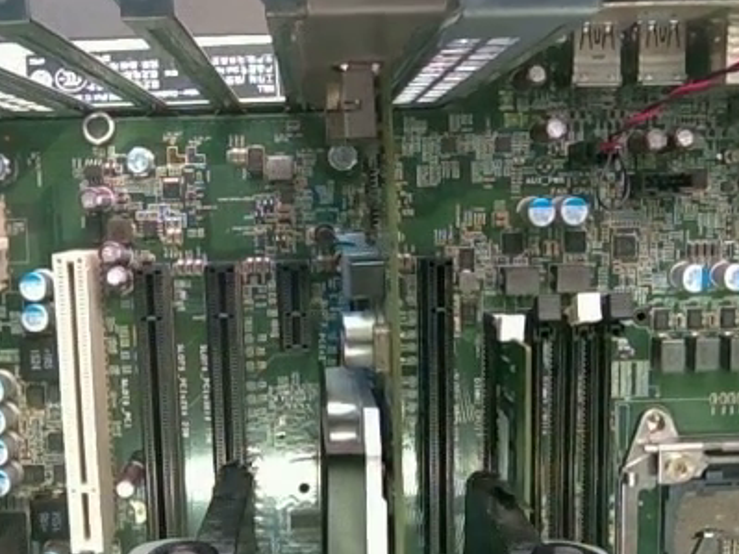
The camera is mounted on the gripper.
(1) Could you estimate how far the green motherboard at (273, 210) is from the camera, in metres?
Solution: around 0.211 metres
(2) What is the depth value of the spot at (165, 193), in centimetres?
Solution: around 20.7 centimetres
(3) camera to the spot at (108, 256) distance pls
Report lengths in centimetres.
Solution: around 19.9 centimetres
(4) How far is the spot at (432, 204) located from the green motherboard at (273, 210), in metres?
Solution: around 0.046 metres
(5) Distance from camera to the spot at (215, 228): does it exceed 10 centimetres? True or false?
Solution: true
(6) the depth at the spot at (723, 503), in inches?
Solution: around 9.0 inches
